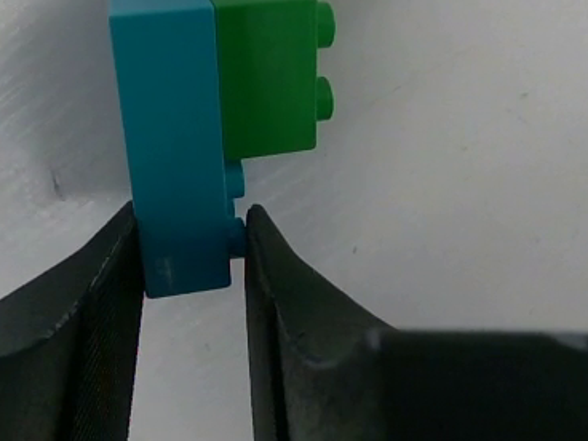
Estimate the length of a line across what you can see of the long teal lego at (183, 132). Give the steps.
Actual size ≈ 1.9 cm
Opposite edges: (126, 140), (221, 127)
Size in the image = √((221 - 126)² + (140 - 127)²) = 96 px
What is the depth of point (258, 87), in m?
0.124
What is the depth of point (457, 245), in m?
0.192
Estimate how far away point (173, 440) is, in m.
0.206
